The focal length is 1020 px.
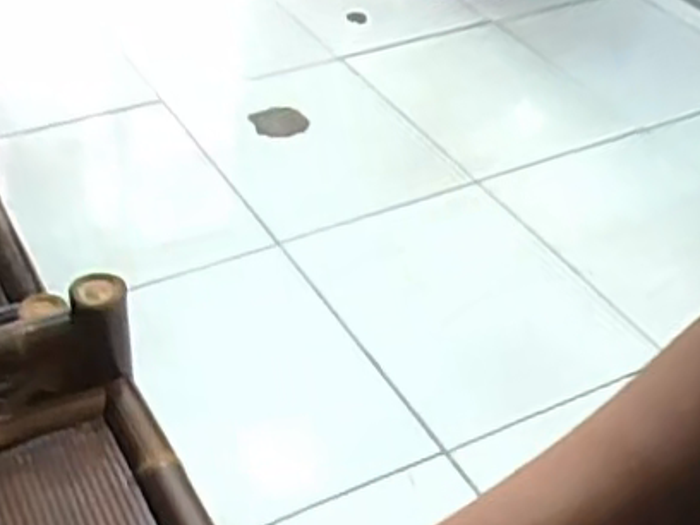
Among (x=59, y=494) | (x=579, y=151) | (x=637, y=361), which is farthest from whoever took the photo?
(x=579, y=151)

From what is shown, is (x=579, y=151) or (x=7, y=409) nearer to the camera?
(x=7, y=409)

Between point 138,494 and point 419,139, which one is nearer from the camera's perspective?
point 138,494

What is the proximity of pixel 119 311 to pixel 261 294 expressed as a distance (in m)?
0.71

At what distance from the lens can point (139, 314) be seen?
1853mm

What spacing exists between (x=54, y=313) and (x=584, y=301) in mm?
1117

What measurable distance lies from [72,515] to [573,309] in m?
1.16

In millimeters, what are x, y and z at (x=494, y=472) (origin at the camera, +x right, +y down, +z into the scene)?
(234, 341, 1682)

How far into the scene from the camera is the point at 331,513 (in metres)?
1.56

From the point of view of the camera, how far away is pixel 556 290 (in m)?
2.00

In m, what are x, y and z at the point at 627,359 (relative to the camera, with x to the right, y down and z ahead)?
(0.533, 0.187, 2.019)

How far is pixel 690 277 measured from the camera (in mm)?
2057

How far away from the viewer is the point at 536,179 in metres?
2.17

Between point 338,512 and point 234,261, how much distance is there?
55.3 cm

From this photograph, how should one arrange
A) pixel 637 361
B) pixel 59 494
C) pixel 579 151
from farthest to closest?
pixel 579 151 → pixel 637 361 → pixel 59 494

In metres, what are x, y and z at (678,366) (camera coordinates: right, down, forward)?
(0.126, 0.040, 0.404)

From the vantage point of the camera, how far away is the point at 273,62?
230.0 cm

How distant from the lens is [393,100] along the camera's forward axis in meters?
2.28

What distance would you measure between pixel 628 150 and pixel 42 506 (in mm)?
1583

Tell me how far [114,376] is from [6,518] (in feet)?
0.78

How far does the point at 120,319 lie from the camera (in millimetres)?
1236

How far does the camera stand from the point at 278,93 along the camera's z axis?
2267mm
